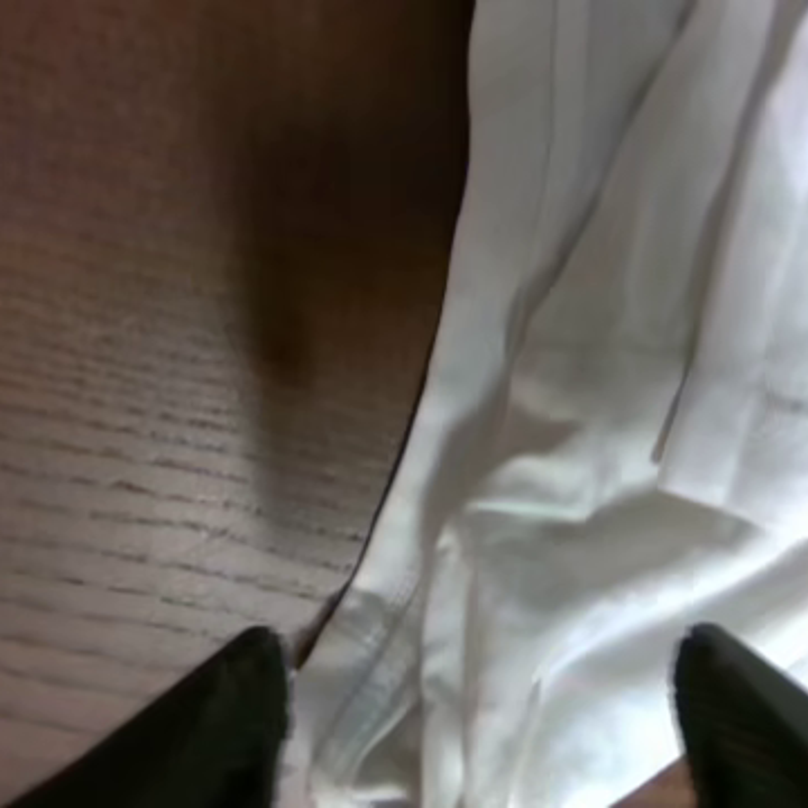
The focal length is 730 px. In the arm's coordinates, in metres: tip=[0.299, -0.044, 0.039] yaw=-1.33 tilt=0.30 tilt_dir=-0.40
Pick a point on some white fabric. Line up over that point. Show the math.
White fabric: at (546, 568)
Where the gripper would land: (437, 536)
Offset right in the picture ≈ 0.019 m
Offset up in the picture ≈ -0.006 m
Picture right, in the arm's axes = (cos(yaw), sin(yaw)) = (cos(-1.33), sin(-1.33)) = (0.238, -0.971)
Picture up, in the arm's axes = (-sin(yaw), cos(yaw)) = (0.971, 0.238)
Move = offset right * picture right + offset up * picture up = 0.019 * (0.238, -0.971) + (-0.006) * (0.971, 0.238) = (-0.001, -0.020) m
Target = tip + move = (0.299, -0.044) + (-0.001, -0.020) = (0.298, -0.064) m
Length of the move = sqrt((-0.001)^2 + (-0.020)^2) = 0.02002 m
Lined up to begin with (within 0.02 m)? 0.02002 >= 0.02, so no
